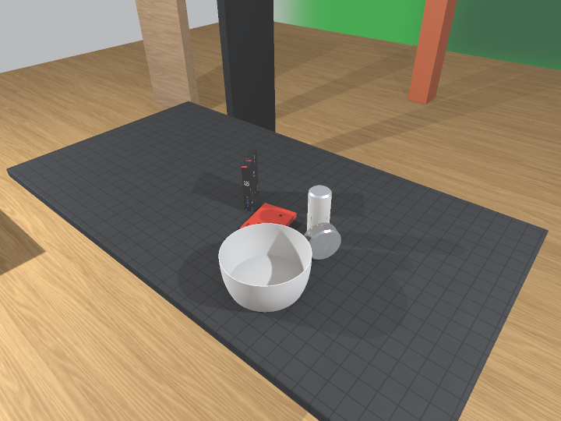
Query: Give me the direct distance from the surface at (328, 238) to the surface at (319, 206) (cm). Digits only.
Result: 8
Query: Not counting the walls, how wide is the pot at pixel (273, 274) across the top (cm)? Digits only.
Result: 19
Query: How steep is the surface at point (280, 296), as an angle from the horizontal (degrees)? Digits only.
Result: 85
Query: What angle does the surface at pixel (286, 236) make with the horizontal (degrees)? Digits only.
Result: 87
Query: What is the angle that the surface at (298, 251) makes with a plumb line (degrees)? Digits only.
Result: 9
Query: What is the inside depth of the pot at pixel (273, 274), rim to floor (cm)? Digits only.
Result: 8
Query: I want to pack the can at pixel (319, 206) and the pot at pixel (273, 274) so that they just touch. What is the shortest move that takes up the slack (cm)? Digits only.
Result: 7
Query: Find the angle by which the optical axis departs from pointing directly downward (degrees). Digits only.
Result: 54
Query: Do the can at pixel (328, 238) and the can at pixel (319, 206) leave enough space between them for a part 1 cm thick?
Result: yes
